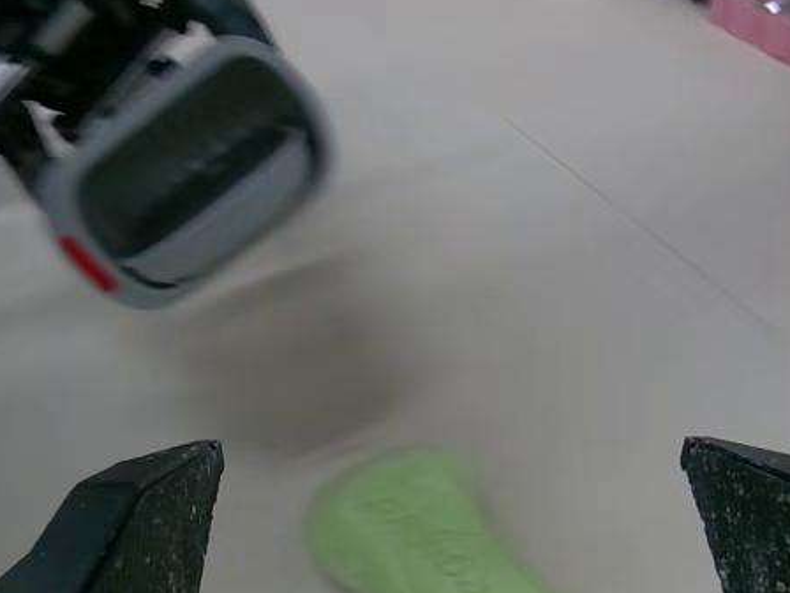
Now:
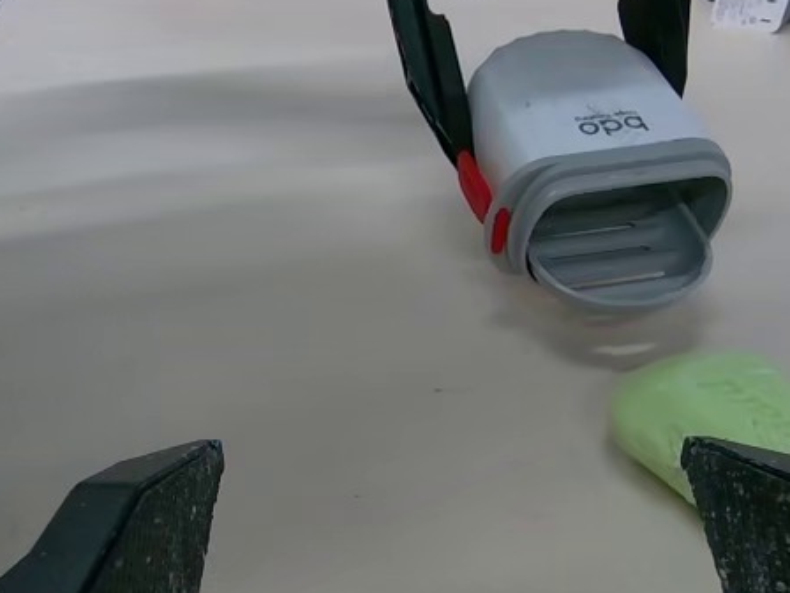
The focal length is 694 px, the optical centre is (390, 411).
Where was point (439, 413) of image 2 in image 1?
hidden
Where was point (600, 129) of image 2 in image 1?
moved
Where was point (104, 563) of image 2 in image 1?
on the gripper
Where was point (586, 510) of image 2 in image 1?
out of view
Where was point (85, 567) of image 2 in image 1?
on the gripper
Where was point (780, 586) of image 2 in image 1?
on the gripper
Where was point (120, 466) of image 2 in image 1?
on the gripper
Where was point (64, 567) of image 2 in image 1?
on the gripper
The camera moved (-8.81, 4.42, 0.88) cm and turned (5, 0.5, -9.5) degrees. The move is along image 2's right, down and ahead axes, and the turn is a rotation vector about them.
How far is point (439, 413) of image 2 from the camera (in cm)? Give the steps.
Match in image 1: hidden, so can't triangulate
Depth by eye ≈ 19.7 cm
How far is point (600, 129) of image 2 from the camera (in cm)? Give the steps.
Match in image 1: it moved, so can't triangulate
Depth by eye ≈ 19.5 cm
